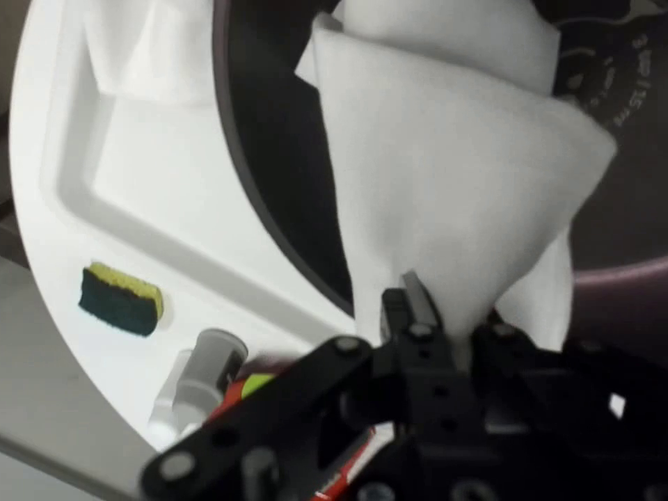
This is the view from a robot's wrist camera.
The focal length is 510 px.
Can the hand, opened 3 centimeters, get around the sponge? Answer in JSON. -> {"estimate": false}
i need the depth for the sponge
Answer in centimeters. Round it. Answer in JSON. -> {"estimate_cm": 41}
